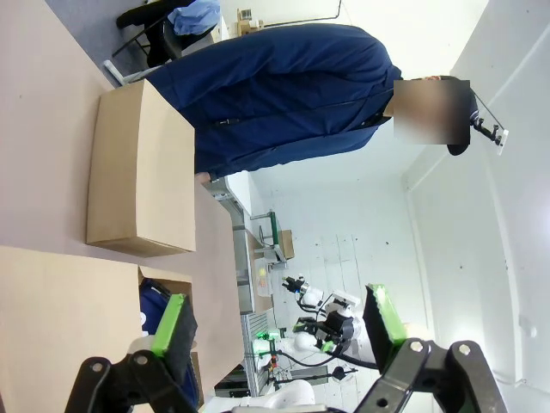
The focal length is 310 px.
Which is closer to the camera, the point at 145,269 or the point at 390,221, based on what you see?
the point at 145,269

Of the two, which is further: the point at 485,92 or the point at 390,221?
the point at 390,221

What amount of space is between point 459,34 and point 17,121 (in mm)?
2838

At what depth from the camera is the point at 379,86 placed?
0.715 meters

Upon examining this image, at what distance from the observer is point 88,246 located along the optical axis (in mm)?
366

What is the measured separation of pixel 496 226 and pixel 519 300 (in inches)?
25.29

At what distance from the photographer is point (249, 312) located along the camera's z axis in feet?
6.576

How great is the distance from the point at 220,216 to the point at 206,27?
3.968 ft

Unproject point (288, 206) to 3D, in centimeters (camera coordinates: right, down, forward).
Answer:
(16.6, -6.4, 388.8)

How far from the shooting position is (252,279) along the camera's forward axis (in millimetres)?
2022

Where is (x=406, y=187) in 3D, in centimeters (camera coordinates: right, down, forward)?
(173.0, -31.5, 384.1)

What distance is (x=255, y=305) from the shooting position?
6.634 ft

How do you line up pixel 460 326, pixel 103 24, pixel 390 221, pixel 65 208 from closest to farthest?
pixel 65 208 < pixel 103 24 < pixel 460 326 < pixel 390 221

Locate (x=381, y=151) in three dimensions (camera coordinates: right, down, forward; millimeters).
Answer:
(1173, -655, 3277)

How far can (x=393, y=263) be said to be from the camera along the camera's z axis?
364.6cm

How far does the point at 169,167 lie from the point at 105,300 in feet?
0.792

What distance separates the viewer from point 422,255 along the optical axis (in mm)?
3504

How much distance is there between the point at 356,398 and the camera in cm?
291.9

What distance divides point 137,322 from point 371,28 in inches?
96.00

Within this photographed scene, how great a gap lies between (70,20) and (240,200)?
1.329m

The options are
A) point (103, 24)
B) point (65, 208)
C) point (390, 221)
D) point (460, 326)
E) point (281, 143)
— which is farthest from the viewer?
point (390, 221)

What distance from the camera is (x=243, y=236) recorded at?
2.205 m

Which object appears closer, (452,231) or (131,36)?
(131,36)
